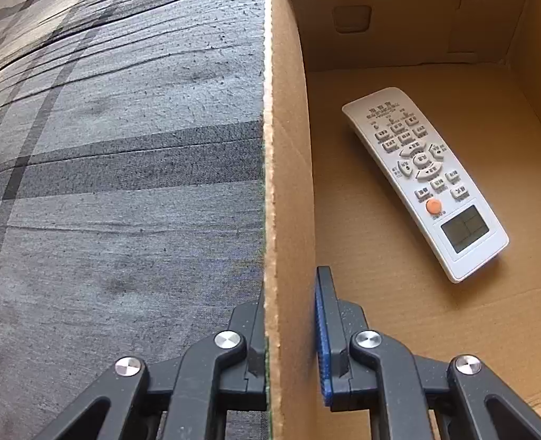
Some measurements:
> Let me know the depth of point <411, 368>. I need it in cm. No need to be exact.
7 centimeters.
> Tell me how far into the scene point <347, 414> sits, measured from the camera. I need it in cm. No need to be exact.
15 centimeters.
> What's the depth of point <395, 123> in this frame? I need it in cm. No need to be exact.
19 centimeters.
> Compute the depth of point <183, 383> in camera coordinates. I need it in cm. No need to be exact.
7 centimeters.
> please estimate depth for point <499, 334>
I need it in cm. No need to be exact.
15 centimeters.
